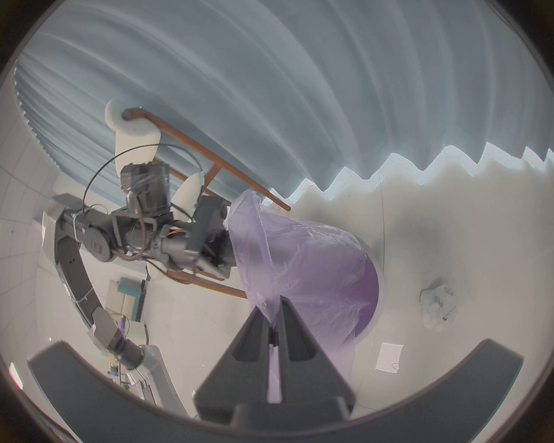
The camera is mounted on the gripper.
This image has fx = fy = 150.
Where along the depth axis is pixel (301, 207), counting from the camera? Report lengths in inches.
27.0 in
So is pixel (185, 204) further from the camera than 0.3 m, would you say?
yes
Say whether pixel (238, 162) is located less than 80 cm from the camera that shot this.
yes
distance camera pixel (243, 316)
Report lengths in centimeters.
62.6 cm
